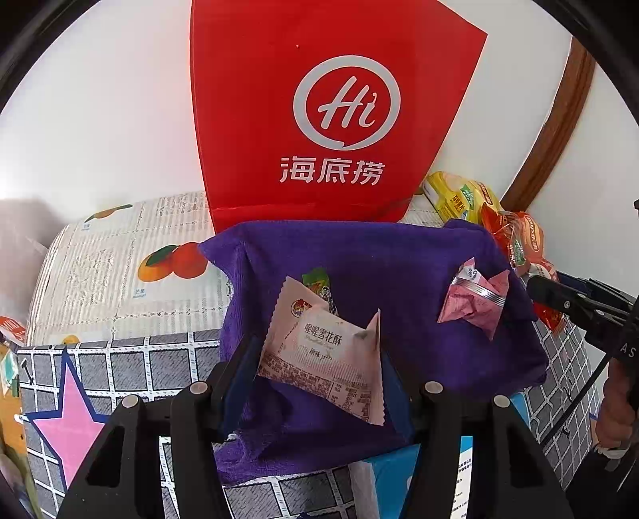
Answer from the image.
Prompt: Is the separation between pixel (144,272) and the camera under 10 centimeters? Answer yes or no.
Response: No

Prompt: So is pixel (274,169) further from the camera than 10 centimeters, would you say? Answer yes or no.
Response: Yes

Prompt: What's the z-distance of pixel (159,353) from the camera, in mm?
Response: 170

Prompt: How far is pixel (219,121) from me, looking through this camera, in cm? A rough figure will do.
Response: 14

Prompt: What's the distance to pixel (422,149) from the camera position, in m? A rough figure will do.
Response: 0.20

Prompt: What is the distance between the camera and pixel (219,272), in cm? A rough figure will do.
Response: 23

